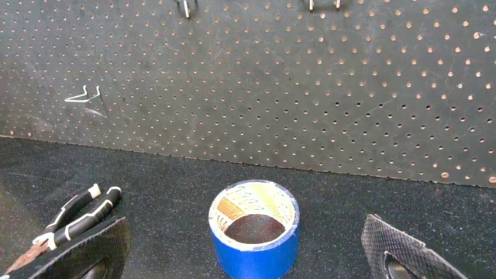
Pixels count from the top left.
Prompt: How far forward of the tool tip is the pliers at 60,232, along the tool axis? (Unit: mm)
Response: The pliers at 60,232 is 137 millimetres ahead.

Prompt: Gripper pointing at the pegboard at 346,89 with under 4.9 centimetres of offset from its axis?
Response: no

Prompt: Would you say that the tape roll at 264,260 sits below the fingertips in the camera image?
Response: Yes.

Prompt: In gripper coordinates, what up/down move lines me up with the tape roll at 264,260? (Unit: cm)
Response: The TCP, moving up or down in the tool frame to center on the tape roll at 264,260, needs to go 12.0 centimetres down.

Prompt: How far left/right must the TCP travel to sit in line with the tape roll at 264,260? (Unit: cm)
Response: Roughly 1.4 centimetres right for the tape roll at 264,260.

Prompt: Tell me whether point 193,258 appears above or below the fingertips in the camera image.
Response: In the camera image, point 193,258 is below the fingertips.

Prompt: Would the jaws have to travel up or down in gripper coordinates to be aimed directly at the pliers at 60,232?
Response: For pointing at the pliers at 60,232, the required vertical shift in the end effector's frame is down.

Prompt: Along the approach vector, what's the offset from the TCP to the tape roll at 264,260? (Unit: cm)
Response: 7.1 centimetres along the approach axis.

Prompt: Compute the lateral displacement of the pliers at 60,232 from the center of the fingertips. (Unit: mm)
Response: 226 millimetres left.

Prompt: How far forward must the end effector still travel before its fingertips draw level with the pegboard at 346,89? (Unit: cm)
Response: 23.9 centimetres or so.

